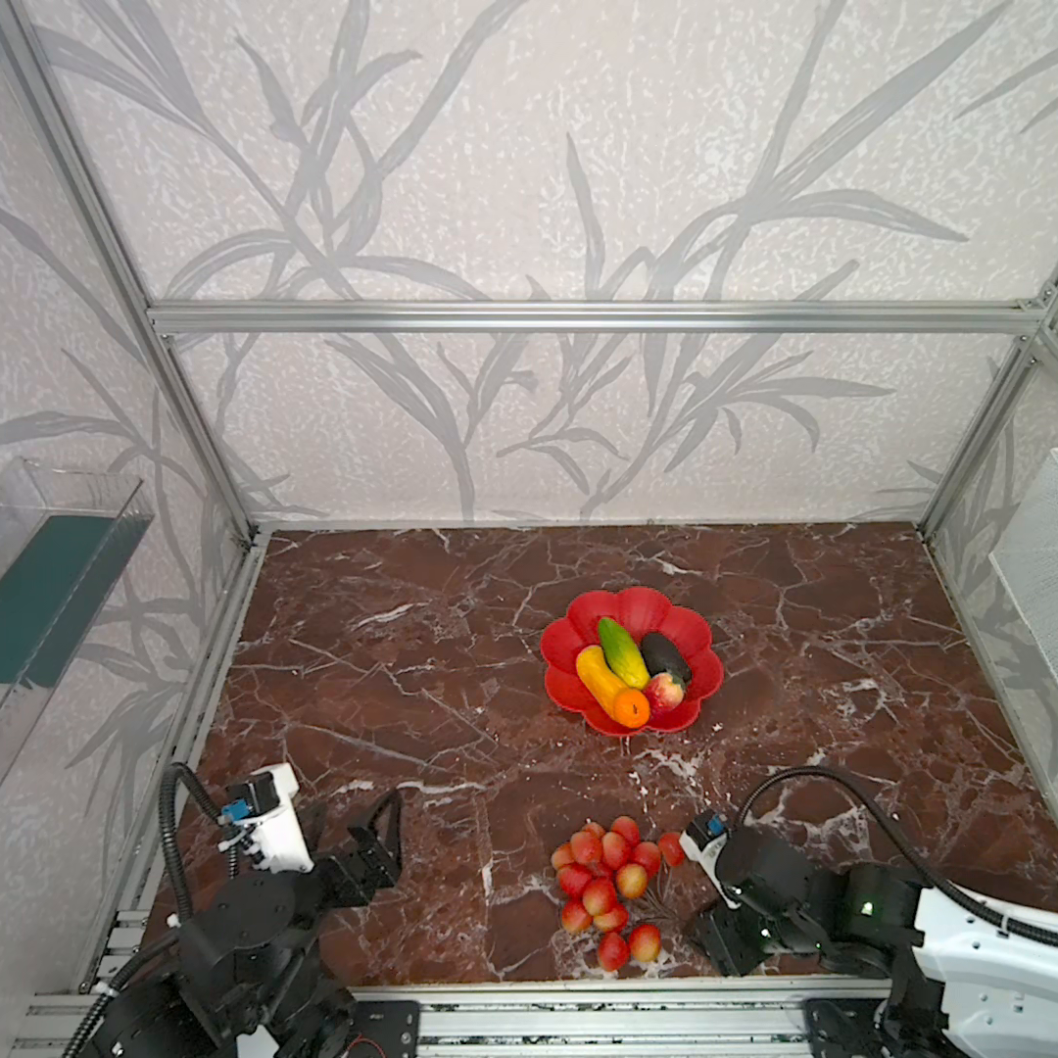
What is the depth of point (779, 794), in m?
0.94
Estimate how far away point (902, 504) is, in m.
1.26
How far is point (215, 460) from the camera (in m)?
1.13
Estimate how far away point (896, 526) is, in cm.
125.4
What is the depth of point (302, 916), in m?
0.58
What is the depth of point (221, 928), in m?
0.49
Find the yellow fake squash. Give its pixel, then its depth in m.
(594, 669), 1.009 m
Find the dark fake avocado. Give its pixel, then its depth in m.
(659, 654), 1.021 m
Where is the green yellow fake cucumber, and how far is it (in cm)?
(621, 654), 102.2 cm
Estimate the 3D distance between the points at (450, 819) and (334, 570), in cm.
48.0
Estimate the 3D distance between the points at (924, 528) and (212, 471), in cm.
119.5
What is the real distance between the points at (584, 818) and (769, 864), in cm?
33.4
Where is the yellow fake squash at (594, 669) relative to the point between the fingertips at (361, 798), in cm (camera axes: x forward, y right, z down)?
29.7, 24.5, -9.5
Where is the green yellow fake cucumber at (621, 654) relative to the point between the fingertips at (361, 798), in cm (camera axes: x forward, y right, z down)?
31.0, 28.4, -11.4
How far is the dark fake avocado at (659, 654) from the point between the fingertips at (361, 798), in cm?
47.2
